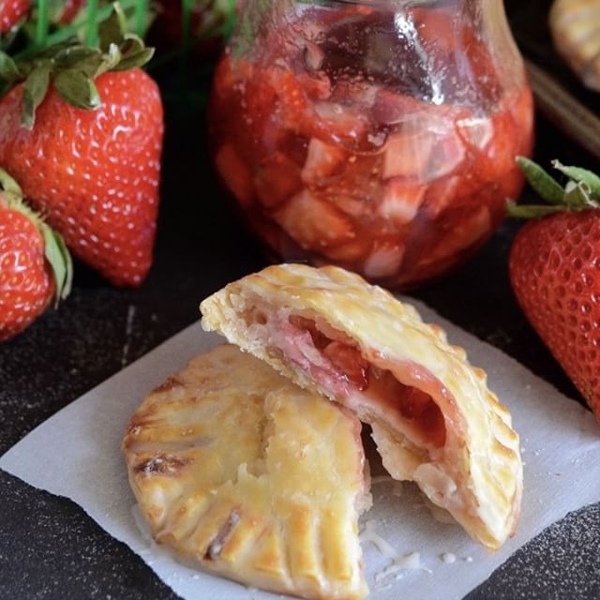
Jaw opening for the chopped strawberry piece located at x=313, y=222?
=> Close to 1.2 centimeters.
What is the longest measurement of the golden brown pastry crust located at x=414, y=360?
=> I'd say 7.1 centimeters.
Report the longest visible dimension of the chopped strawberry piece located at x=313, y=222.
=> Roughly 1.8 centimeters.
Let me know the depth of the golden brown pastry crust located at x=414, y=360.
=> 33.3 centimeters from the camera.
